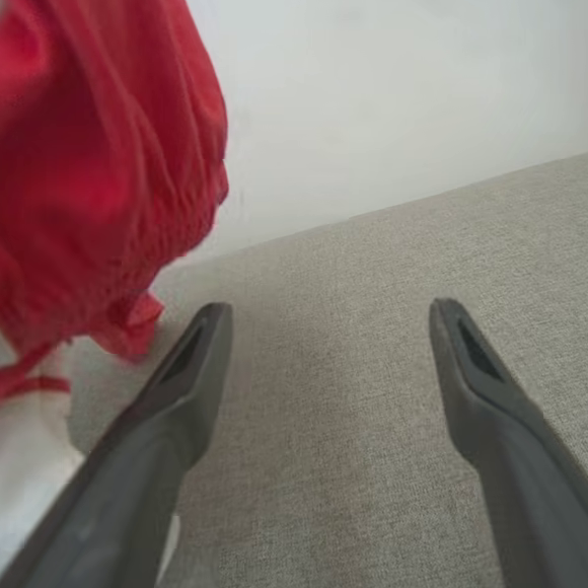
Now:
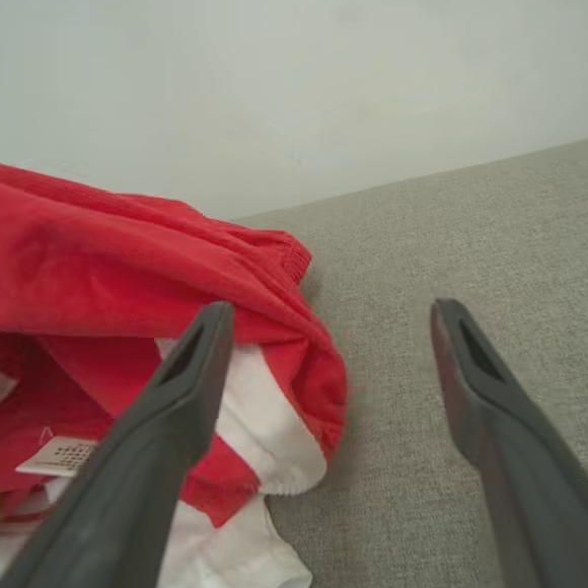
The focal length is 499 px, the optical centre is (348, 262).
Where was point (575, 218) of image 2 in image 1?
[490, 255]
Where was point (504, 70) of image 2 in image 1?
[431, 110]
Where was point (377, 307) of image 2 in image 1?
[304, 354]
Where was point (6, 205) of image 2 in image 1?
moved
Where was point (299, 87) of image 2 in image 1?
[236, 134]
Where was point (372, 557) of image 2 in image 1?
out of view
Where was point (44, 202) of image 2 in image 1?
moved
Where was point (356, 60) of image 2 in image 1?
[289, 106]
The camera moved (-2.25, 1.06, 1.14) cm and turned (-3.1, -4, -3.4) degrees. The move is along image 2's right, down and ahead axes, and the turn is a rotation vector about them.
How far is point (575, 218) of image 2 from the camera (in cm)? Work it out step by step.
Same point in image 1: (490, 255)
Lens distortion: small
Without the rotation = (490, 255) rotated by (3.1, 4, 3.4) degrees = (530, 237)
Shift in x = 530 - 575 = -45 px
Pixels from centre = 530 - 348 = 182 px
Depth = (focal length * move right - pixels from centre * move ahead) / shift = (499 * (-2.25) - 182 * 1.14) / (-45) = (-1122.75 - 207.48) / (-45) = -1330.23 / (-45) = 29.6 cm
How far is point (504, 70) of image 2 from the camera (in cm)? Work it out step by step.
Same point in image 1: (431, 110)
Lens distortion: small
Without the rotation = (431, 110) rotated by (3.1, 4, 3.4) degrees = (479, 84)
Shift in x = 479 - 504 = -25 px
Pixels from centre = 479 - 348 = 131 px
Depth = (focal length * move right - pixels from centre * move ahead) / shift = (499 * (-2.25) - 131 * 1.14) / (-25) = (-1122.75 - 149.34) / (-25) = -1272.09 / (-25) = 50.9 cm
